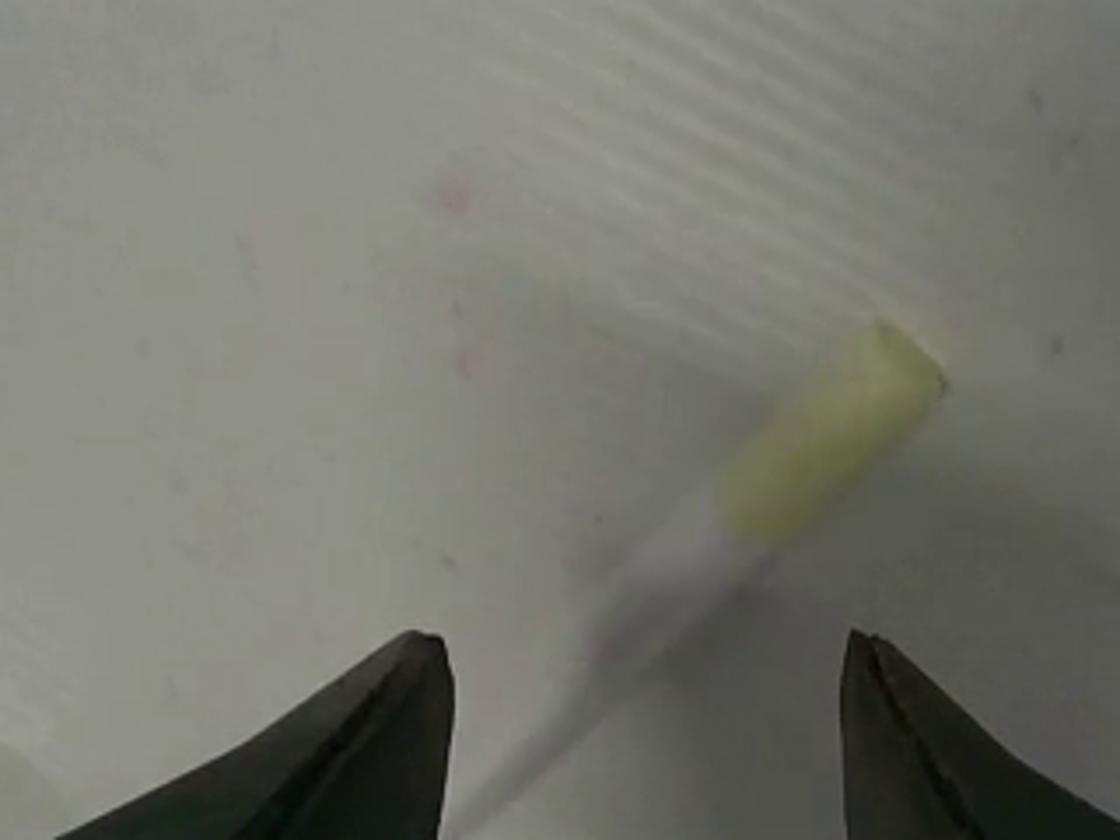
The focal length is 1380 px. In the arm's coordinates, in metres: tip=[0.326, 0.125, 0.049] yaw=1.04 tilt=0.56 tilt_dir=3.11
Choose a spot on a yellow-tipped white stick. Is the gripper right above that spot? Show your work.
Yellow-tipped white stick: pixel (771, 470)
Where the gripper would land: (731, 540)
Offset right in the picture ≈ 0.006 m
Offset up in the picture ≈ 0.012 m
Picture right, in the arm's axes = (cos(yaw), sin(yaw)) = (cos(1.04), sin(1.04)) = (0.506, 0.862)
Picture up, in the arm's axes = (-sin(yaw), cos(yaw)) = (-0.862, 0.506)
Move = offset right × picture right + offset up × picture up = 0.006 × (0.506, 0.862) + 0.012 × (-0.862, 0.506) = (-0.007, 0.011) m
Goal = tip + move = (0.326, 0.125) + (-0.007, 0.011) = (0.319, 0.136) m
Length of the move = √((-0.007)² + 0.011²) = 0.013 m
Lined up (within 0.02 m)? 0.013 < 0.02, so yes
